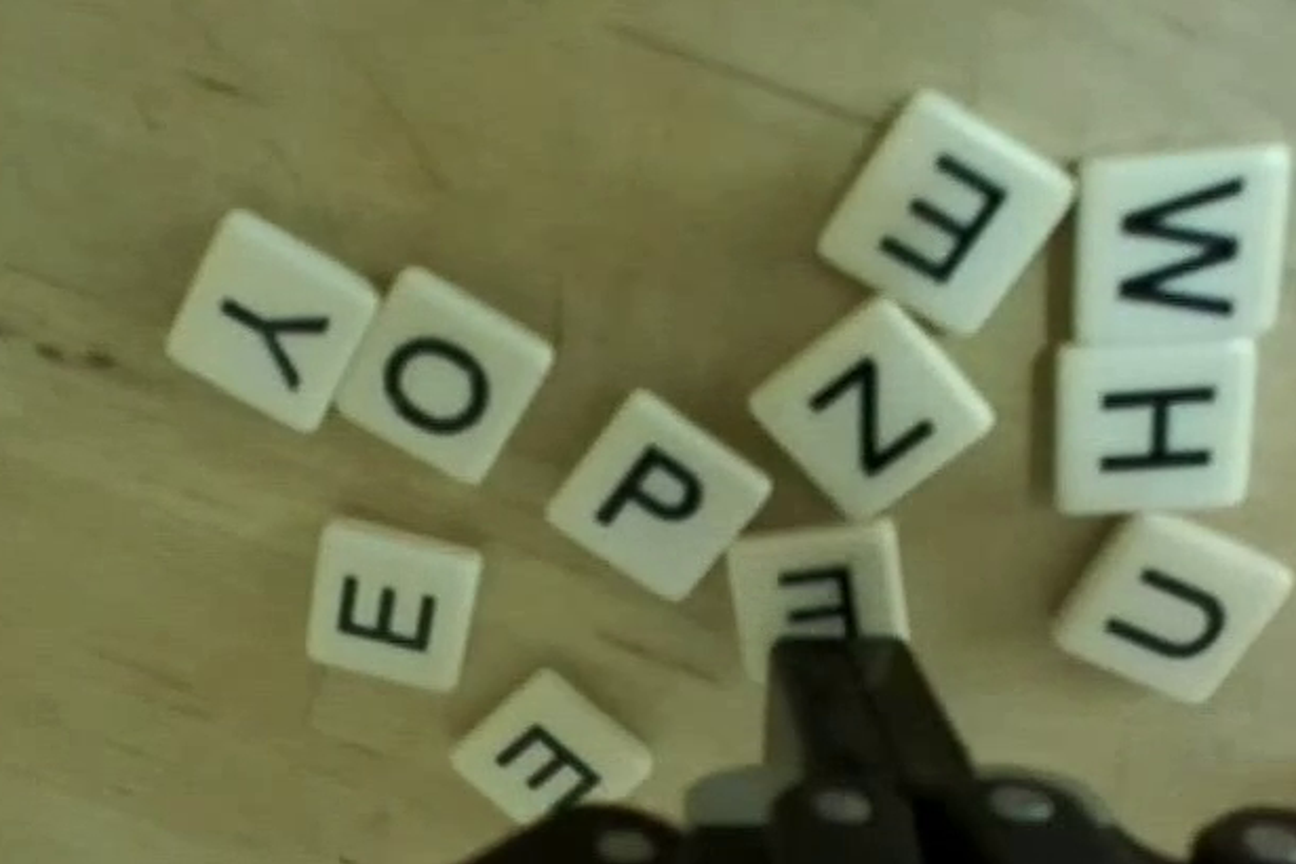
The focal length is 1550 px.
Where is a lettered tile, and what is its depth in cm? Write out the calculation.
Position in the image: (957, 201)
Opposite edges: (896, 297), (1000, 131)
Size in the image = sqrt((1000 - 896)**2 + (297 - 131)**2) = 196 px
Actual size ~ 1.8 cm
Depth = focal length * actual size / size in the image = 1550 * 1.8 / 196 = 14.2 cm
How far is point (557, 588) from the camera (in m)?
0.182
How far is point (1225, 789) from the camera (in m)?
0.182
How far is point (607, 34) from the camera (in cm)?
15.3
